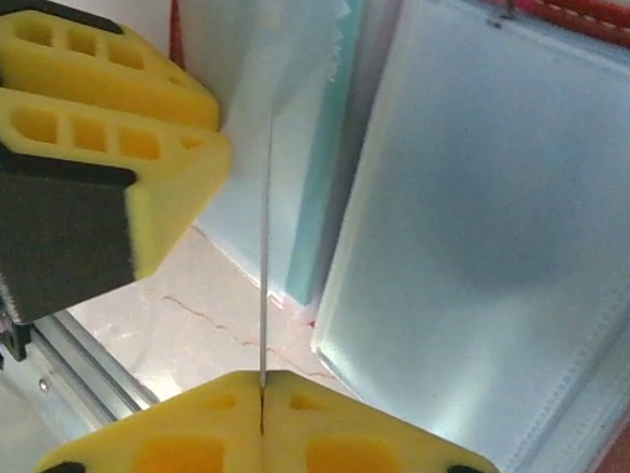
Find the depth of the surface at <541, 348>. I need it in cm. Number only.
11.1
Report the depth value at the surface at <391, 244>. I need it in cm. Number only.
12.5
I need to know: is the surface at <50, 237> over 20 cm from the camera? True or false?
False
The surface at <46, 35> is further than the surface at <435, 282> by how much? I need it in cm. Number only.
2.1
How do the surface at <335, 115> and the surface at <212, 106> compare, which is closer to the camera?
surface at <335, 115>
